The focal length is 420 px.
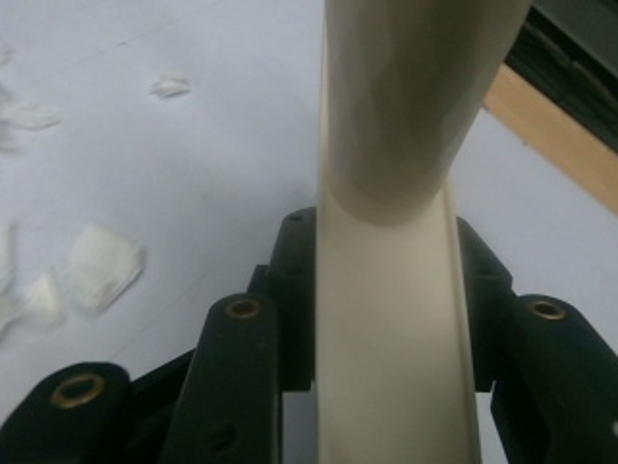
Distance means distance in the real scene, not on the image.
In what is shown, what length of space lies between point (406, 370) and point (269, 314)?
2.5 cm

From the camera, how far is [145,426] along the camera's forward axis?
6.4 centimetres

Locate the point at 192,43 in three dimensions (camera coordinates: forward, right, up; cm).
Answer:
(23.5, -6.4, 10.4)

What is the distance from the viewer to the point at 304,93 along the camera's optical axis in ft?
0.79

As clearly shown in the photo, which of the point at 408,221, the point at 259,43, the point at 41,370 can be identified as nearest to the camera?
the point at 408,221

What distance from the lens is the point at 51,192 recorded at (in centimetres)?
17.7

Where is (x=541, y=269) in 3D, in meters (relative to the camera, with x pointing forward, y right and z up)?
(0.227, 0.131, -0.021)

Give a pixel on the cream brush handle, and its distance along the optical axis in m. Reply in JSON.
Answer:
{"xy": [393, 319], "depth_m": 0.076}

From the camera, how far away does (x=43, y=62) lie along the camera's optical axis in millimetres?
204

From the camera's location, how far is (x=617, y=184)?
0.30m

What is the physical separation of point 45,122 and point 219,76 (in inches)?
3.35

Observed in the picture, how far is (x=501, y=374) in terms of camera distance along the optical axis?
72mm

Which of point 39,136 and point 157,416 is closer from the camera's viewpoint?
point 157,416

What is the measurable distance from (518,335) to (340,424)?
3.2 centimetres

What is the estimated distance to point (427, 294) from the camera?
78 mm

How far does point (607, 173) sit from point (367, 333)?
1.071 feet

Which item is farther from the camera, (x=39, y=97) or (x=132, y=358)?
(x=39, y=97)

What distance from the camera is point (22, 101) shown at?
0.632 feet
